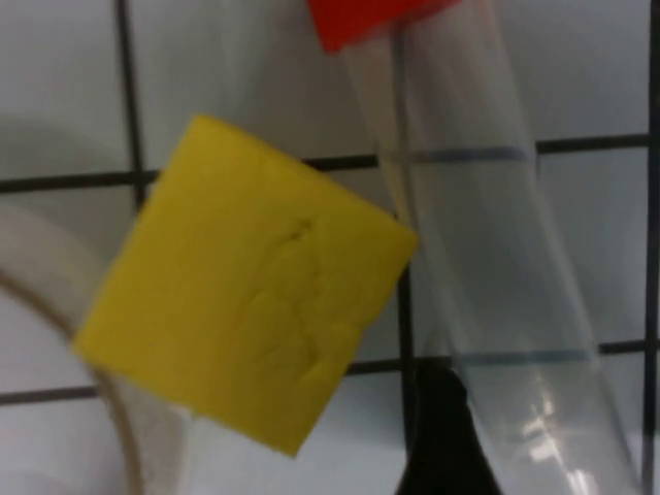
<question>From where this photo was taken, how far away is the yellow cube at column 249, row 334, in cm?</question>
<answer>I'd say 8.7 cm.</answer>
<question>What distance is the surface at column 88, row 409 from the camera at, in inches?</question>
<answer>4.8 in, roughly.</answer>
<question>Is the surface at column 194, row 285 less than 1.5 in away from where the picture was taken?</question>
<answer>No</answer>
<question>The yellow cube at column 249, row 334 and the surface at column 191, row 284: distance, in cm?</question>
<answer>Somewhere around 1.1 cm.</answer>
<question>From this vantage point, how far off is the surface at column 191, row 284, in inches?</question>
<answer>Somewhere near 3.4 in.</answer>
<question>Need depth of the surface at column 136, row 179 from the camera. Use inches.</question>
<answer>Maybe 4.6 in.</answer>
